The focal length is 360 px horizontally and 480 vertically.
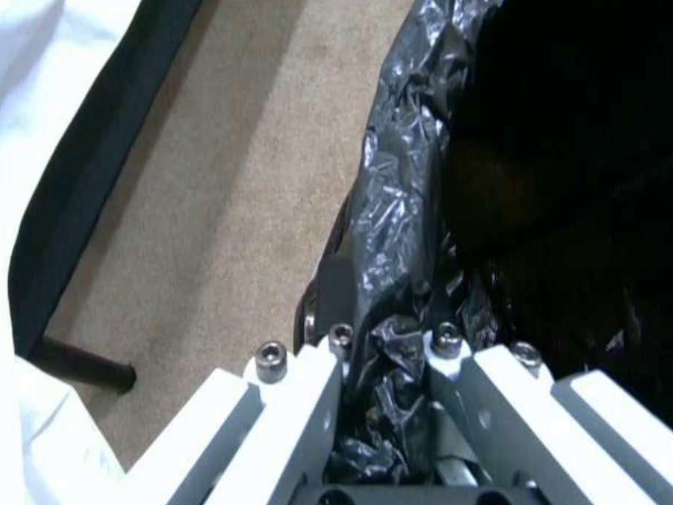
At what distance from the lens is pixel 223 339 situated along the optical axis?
47.2cm

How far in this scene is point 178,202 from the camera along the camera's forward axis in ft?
1.729

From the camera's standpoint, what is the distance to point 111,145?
301mm

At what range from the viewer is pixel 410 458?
0.295 feet

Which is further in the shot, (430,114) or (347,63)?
(347,63)

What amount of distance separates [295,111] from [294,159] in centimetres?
6.7

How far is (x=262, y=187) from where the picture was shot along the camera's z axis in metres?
0.538

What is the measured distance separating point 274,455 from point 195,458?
1.4cm

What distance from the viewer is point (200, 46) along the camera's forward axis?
1.992 ft

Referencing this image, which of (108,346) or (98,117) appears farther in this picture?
(108,346)

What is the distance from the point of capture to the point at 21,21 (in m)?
0.151

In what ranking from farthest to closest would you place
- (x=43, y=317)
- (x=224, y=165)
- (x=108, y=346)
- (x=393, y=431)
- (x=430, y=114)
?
(x=224, y=165) > (x=108, y=346) > (x=43, y=317) > (x=430, y=114) > (x=393, y=431)

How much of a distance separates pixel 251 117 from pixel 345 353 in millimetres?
529

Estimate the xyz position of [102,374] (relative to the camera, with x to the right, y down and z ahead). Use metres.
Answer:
(-0.259, 0.101, 0.399)

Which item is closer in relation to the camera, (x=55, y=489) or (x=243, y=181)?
(x=55, y=489)

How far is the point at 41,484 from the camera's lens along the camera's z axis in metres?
0.170

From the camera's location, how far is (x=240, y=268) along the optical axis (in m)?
0.501

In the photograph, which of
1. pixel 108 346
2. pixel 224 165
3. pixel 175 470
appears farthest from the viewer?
pixel 224 165

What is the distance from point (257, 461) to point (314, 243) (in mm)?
453

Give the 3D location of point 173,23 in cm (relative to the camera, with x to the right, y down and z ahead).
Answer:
(-15.5, -16.4, 34.2)

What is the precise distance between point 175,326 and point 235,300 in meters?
0.079

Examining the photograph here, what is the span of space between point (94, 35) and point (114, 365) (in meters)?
0.321

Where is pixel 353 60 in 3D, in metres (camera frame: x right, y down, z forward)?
(0.028, -0.243, 0.608)
